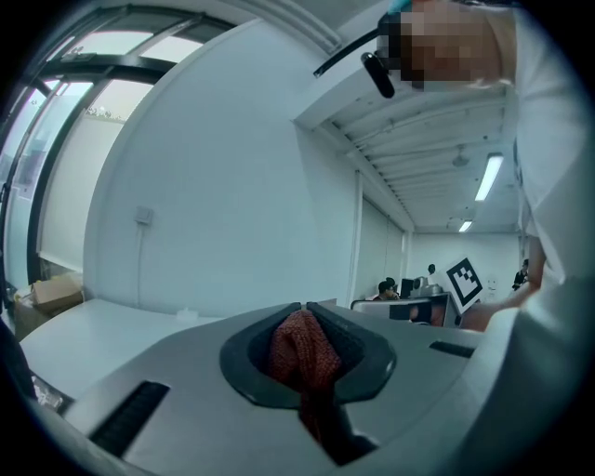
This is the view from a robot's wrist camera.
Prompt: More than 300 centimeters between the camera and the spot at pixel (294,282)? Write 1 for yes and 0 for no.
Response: 0

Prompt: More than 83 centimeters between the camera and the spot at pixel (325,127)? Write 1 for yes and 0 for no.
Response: 1

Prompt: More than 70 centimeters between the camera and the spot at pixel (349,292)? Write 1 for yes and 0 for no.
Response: 1

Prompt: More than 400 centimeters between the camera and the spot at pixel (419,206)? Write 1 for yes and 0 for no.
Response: 0

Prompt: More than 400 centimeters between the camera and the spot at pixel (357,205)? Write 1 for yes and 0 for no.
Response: 0

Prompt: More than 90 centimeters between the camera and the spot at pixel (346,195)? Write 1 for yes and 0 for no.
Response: 1

